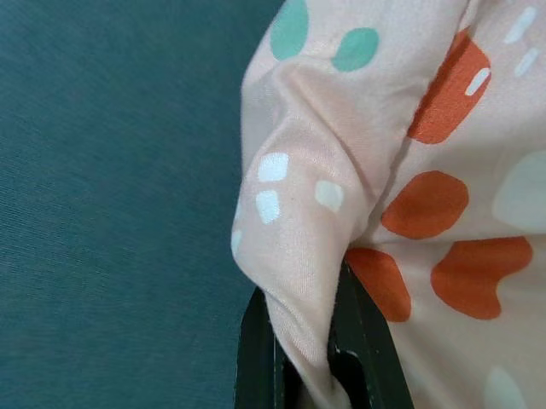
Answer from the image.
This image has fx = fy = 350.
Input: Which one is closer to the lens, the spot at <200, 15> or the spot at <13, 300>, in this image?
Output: The spot at <13, 300>, it seems.
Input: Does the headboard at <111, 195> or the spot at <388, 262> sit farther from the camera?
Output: Probably the headboard at <111, 195>.
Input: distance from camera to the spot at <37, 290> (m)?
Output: Around 0.139 meters.
